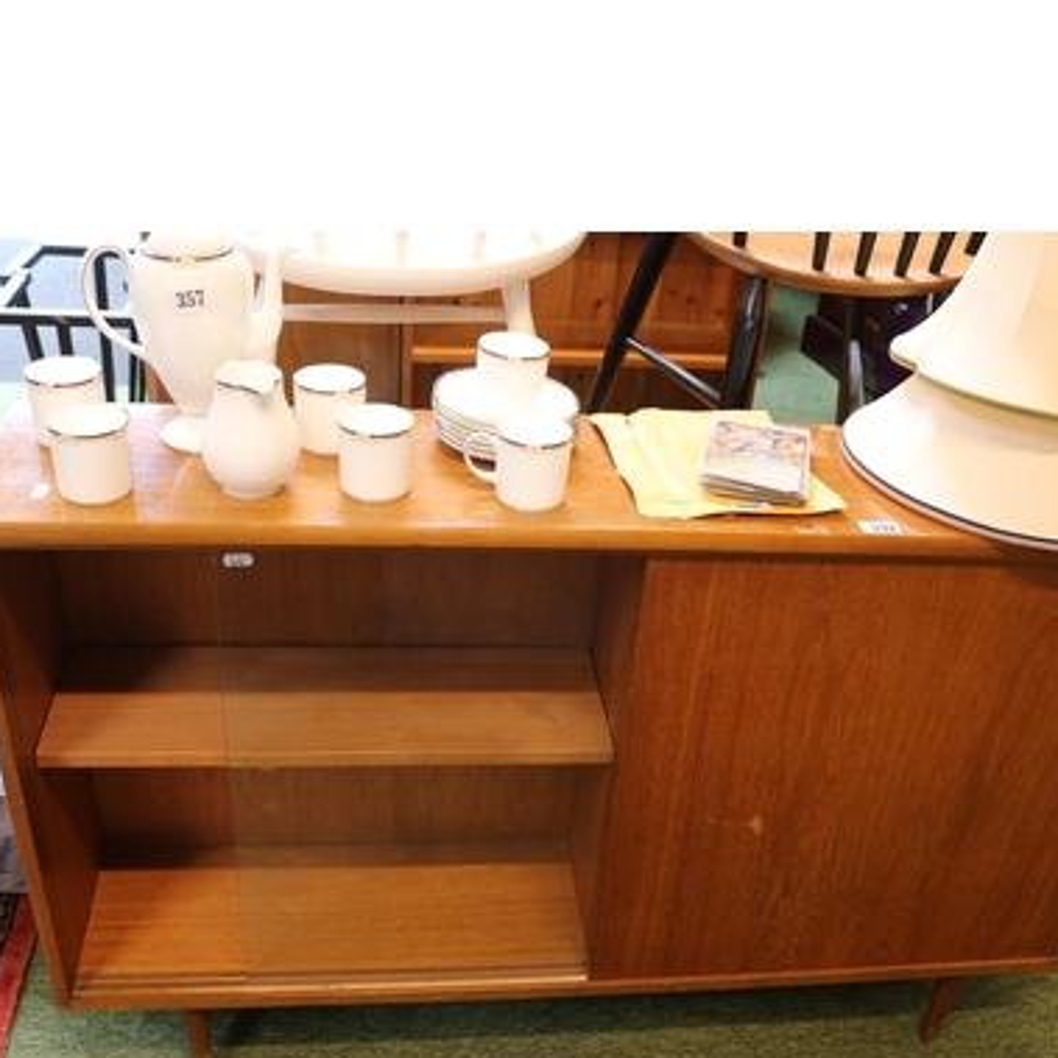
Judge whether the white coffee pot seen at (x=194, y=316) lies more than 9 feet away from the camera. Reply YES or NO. NO.
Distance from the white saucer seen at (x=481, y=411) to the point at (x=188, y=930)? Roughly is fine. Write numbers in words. Two feet.
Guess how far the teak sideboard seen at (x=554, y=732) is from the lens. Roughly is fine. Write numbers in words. Seven feet.
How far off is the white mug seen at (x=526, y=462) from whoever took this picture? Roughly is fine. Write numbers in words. Six feet.
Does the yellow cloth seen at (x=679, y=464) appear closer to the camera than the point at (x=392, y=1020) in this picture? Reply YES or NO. YES.
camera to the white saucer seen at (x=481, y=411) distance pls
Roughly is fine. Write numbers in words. Six feet.
